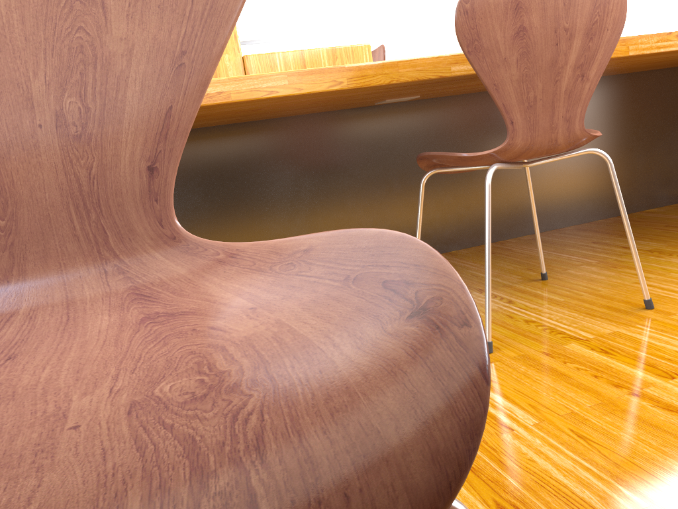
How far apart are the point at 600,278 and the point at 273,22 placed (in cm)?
574

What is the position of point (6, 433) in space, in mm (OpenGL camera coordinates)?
(-119, -64, -211)

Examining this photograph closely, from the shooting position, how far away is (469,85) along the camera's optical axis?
1.66 meters

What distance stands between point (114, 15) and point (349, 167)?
1.63 meters

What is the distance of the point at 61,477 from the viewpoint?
0.17 m

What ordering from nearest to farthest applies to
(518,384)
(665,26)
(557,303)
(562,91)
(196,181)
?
1. (518,384)
2. (562,91)
3. (557,303)
4. (196,181)
5. (665,26)

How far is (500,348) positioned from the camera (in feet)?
3.90

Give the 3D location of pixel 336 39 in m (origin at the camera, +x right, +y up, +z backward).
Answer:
(-0.03, 2.46, -6.72)

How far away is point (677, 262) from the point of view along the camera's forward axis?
162 cm

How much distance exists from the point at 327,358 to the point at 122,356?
123mm

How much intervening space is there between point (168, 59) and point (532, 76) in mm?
911

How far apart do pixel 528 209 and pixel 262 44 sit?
16.4 ft

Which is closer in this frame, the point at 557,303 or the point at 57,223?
the point at 57,223

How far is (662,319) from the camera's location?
122 centimetres

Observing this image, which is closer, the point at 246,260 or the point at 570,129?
the point at 246,260

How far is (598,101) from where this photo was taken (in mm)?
2285

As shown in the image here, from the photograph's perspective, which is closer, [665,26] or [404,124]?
[404,124]

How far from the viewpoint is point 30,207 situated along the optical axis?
379 mm

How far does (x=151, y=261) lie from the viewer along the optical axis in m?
0.40

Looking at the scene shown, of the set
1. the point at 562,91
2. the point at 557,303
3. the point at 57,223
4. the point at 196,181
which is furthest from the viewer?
the point at 196,181

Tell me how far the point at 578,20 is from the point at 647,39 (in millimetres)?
428

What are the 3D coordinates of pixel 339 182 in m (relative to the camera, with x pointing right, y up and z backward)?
(0.00, 0.25, -2.01)

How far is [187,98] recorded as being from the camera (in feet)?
1.33
